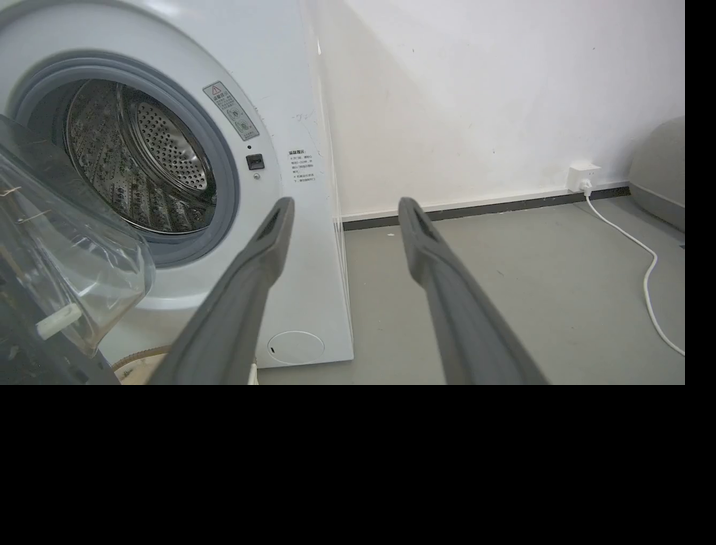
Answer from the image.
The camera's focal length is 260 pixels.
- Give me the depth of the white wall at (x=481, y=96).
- 77.1 centimetres
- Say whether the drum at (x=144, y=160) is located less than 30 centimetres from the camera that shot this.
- no
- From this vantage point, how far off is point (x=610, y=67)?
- 74.4 centimetres
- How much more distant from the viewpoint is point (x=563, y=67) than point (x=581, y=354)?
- 22.7 centimetres
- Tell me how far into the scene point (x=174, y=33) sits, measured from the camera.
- 29.9 centimetres
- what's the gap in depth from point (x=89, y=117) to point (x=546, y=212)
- 40.5 centimetres
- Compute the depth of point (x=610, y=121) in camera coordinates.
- 81.8 centimetres
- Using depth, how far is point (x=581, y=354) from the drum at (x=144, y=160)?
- 113.6 centimetres
